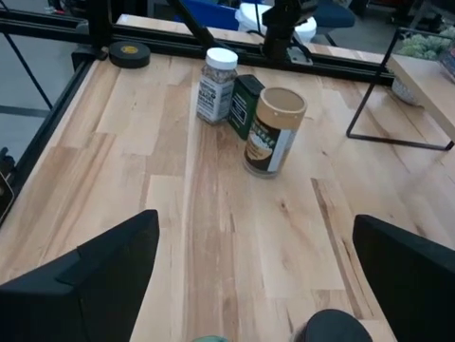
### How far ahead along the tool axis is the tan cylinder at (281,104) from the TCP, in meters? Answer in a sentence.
The remaining forward travel before the fingers are even with the tan cylinder at (281,104) is 0.285 m.

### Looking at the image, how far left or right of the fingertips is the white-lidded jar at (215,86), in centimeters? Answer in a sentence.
To be in line with the white-lidded jar at (215,86), the fingertips should slide 3.0 cm left.

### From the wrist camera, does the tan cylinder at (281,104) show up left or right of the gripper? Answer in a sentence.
The tan cylinder at (281,104) lies to the gripper's right.

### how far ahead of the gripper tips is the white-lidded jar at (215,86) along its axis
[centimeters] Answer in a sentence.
Ignoring sideways offset, the white-lidded jar at (215,86) is ahead of the fingertips along the approach axis by 36.5 cm.

